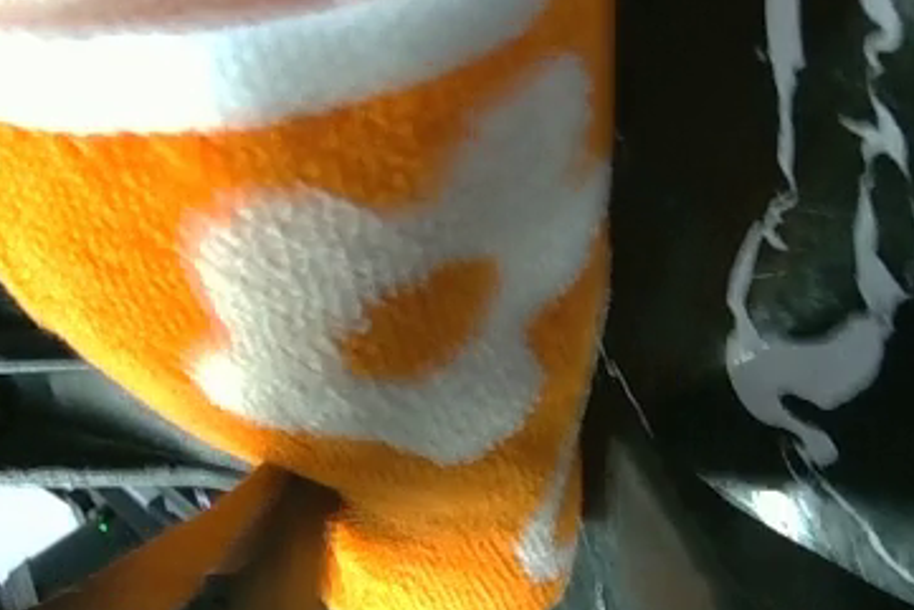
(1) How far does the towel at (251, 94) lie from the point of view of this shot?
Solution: The depth is 8 cm.
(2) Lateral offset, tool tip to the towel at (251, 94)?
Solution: I'd say 2 cm to the left.
